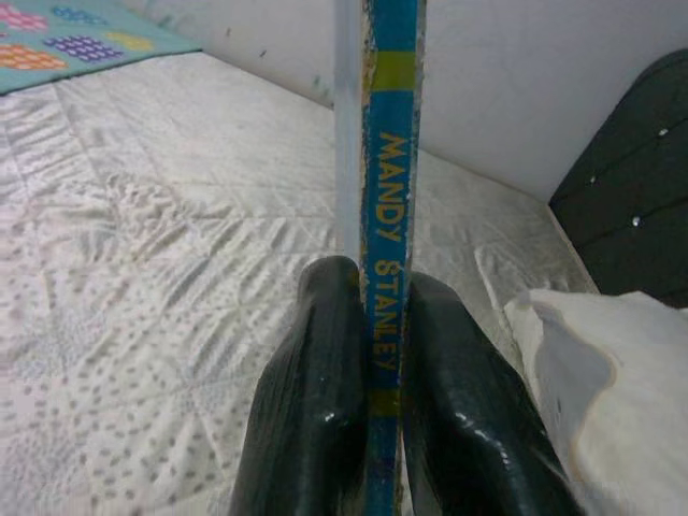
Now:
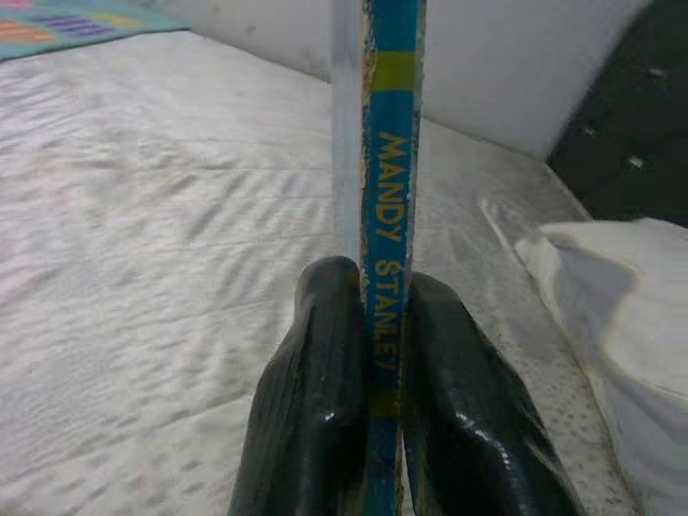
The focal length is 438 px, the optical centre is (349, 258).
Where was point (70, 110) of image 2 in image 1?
[70, 149]
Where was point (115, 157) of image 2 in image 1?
[108, 205]
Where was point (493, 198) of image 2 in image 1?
[490, 247]
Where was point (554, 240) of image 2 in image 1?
[540, 311]
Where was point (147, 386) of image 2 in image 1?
[107, 480]
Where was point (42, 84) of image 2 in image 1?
[46, 119]
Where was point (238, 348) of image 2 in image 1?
[204, 434]
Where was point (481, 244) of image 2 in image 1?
[469, 304]
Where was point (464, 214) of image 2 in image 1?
[457, 268]
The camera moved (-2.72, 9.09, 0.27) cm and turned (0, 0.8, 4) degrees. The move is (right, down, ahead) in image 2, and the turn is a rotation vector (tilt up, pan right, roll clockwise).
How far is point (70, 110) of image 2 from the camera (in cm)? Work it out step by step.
Match in image 1: (70, 149)
Lens distortion: small
Without the rotation = (70, 149) rotated by (0, -0.8, -4) degrees = (54, 168)
Disparity in y = 168 - 110 = 58 px
Pixels from centre = 168 - 258 = -90 px
Depth = (focal length × move down - pixels from centre × move ahead) / disparity = (438 × 9.09 - (-90) × 0.27) / 58 = (3981.42 - (-24.3)) / 58 = 4005.72 / 58 = 69.1 cm
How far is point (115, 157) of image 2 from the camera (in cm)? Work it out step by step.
Match in image 1: (108, 205)
Lens distortion: small
Without the rotation = (108, 205) rotated by (0, -0.8, -4) degrees = (97, 222)
Disparity in y = 222 - 157 = 65 px
Pixels from centre = 222 - 258 = -36 px
Depth = (focal length × move down - pixels from centre × move ahead) / disparity = (438 × 9.09 - (-36) × 0.27) / 65 = (3981.42 - (-9.72)) / 65 = 3991.14 / 65 = 61.4 cm
